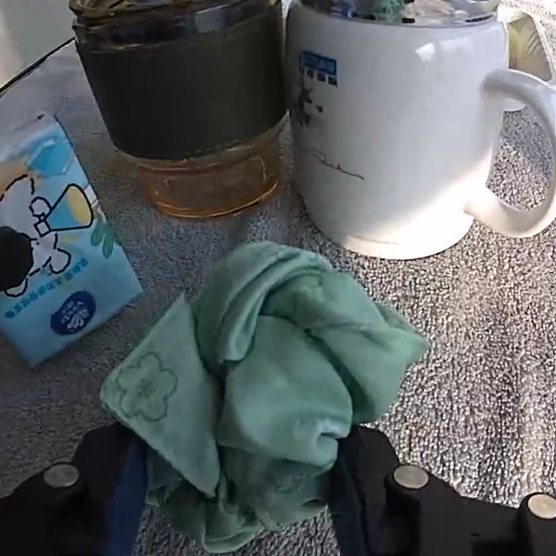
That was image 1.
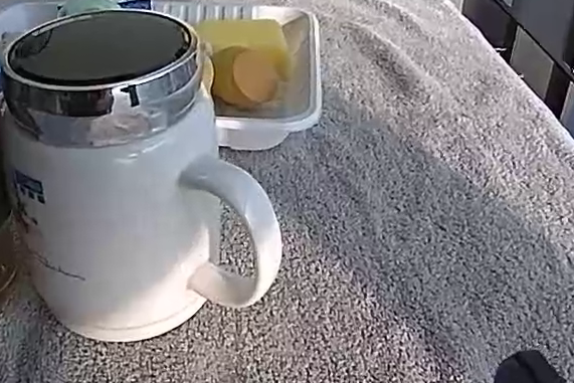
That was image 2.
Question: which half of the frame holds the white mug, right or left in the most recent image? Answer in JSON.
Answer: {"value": "left"}

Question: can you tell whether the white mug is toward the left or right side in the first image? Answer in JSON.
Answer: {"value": "right"}

